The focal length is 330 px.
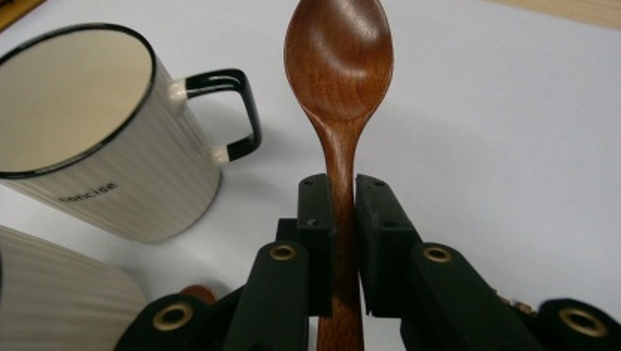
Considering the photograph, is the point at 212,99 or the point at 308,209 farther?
the point at 212,99

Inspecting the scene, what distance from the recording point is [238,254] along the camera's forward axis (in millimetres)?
199

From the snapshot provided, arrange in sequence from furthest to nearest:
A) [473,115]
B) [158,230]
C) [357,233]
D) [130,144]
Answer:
1. [473,115]
2. [158,230]
3. [130,144]
4. [357,233]

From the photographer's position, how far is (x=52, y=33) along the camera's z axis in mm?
159

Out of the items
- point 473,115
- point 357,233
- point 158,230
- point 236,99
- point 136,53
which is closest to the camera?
point 357,233

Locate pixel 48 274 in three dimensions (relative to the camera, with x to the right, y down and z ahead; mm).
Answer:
(-102, 38, 124)

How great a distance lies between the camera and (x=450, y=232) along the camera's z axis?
19.3 cm

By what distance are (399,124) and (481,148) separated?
57mm

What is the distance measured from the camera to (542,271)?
0.584 feet

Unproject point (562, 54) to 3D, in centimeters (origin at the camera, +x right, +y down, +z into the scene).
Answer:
(19.4, -9.3, 25.0)

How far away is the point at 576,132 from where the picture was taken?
217 millimetres

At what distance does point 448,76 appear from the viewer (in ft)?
0.82

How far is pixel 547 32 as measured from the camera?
0.26 m

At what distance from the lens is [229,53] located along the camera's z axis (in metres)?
0.28

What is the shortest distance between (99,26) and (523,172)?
0.26 meters

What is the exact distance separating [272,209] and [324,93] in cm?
11.8

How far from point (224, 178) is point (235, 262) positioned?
0.196 ft

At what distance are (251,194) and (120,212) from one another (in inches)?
3.16

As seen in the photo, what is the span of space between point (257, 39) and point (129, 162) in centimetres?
19.1

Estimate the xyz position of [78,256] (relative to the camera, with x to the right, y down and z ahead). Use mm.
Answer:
(-113, 39, 156)

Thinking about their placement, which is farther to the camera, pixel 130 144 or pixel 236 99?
pixel 236 99

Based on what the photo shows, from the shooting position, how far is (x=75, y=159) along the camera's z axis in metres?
0.12

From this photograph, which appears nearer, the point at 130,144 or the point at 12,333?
the point at 12,333
